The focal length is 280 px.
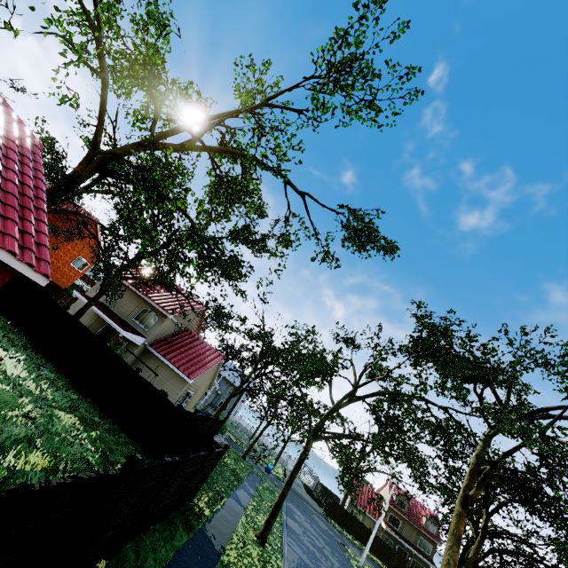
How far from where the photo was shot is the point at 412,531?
43.4 m

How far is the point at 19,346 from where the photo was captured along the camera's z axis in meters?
14.2

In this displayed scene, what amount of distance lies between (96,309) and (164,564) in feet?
63.2

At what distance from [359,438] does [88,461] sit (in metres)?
13.7

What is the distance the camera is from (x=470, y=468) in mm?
25844

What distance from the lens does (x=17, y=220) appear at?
7379 mm

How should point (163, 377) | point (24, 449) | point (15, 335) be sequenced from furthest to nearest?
point (163, 377) > point (15, 335) > point (24, 449)

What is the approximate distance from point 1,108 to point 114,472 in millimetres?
11321

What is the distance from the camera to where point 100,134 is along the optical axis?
15.7m

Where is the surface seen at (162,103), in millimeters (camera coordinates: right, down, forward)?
(-8605, -12828, 20172)

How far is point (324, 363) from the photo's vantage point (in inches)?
662

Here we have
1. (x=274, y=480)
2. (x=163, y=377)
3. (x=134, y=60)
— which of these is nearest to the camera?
(x=134, y=60)

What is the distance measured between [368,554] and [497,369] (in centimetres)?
2893

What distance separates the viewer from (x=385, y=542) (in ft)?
128

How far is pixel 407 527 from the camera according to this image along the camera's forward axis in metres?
43.6

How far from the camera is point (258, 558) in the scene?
12.5 m

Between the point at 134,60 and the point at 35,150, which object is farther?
the point at 134,60

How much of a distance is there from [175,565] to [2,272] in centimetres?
942

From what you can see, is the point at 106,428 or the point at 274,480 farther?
the point at 274,480

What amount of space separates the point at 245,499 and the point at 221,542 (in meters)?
8.59

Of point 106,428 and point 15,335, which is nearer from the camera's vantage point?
point 106,428

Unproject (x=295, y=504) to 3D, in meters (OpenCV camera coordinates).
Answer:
(1.20, 23.89, 30.77)

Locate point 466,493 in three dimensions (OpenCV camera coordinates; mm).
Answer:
(15984, 18318, 24891)
